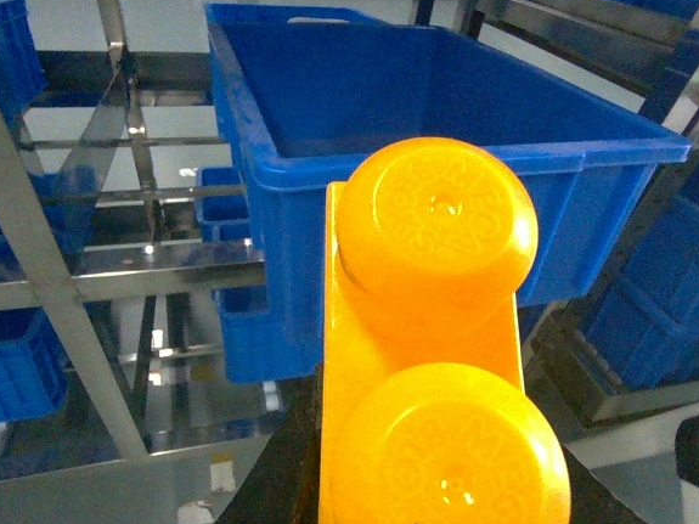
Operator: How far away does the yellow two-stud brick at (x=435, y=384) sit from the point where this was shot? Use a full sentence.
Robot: The z-distance from the camera to the yellow two-stud brick at (x=435, y=384) is 2.4 inches.
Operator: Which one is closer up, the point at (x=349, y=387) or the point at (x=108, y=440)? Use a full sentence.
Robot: For the point at (x=349, y=387) versus the point at (x=108, y=440), closer to the camera is the point at (x=349, y=387).
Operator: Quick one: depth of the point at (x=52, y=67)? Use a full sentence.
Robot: Looking through the camera, the point at (x=52, y=67) is about 41.5 inches away.
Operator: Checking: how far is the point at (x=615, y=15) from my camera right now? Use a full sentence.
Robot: The estimated depth of the point at (x=615, y=15) from the camera is 30.3 inches.
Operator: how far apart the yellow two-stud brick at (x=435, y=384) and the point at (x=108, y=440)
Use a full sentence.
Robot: The vector from the yellow two-stud brick at (x=435, y=384) to the point at (x=108, y=440) has a length of 35.0 inches.
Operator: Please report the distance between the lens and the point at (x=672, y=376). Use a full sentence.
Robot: The point at (x=672, y=376) sits 33.9 inches from the camera.
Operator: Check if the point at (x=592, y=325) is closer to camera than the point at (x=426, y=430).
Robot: no
